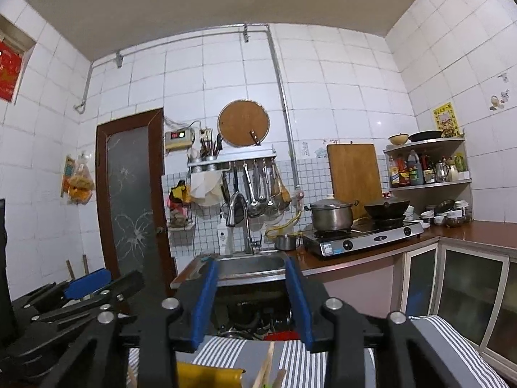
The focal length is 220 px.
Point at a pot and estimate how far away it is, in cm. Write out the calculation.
Location: (331, 213)
Opposite edges: (331, 197), (333, 231)
Size in the image = √((333 − 331)² + (231 − 197)²) = 34 px
Actual size ≈ 18.5 cm
Depth = focal length × actual size / size in the image = 220 × 18.5 / 34 = 119.7 cm
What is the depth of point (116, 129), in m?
1.492
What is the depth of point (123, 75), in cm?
148.6
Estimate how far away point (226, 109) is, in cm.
148.7
